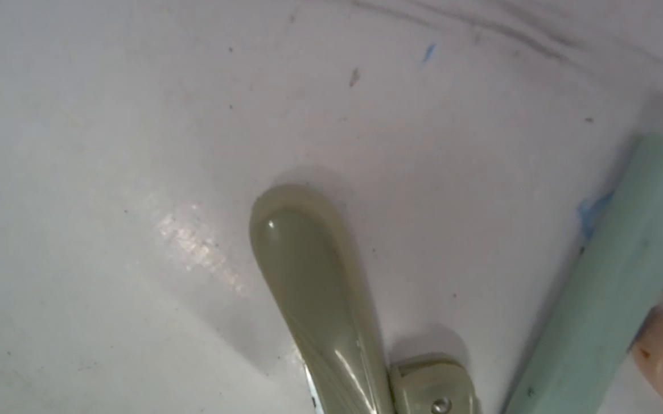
### am i right that the spot at (292, 403) is further from camera than the spot at (641, 17)
Yes

### What depth would a depth sensor at the camera report for the spot at (134, 348)? Answer in a sentence.
Seen from the camera, the spot at (134, 348) lies at a depth of 0.106m.

### Where along the depth axis is the spot at (341, 226), counting from the camera? Answer in a sentence.
The distance from the camera to the spot at (341, 226) is 0.096m.

### The spot at (341, 226) from the spot at (292, 403), distance? Answer in a sentence.
The estimated distance from the spot at (292, 403) to the spot at (341, 226) is 0.055m.

### Estimate how far the spot at (641, 17) lies from the spot at (463, 397) in the physical scene. Answer in a sentence.
The real-world distance between the spot at (463, 397) and the spot at (641, 17) is approximately 0.094m.

### Say the depth of the spot at (583, 191). Answer in a sentence.
The range from the camera to the spot at (583, 191) is 0.096m.

### How far are the spot at (134, 348) and the spot at (583, 191) from each other? Answer in a sentence.
In the real scene, the spot at (134, 348) and the spot at (583, 191) are separated by 0.126m, point to point.

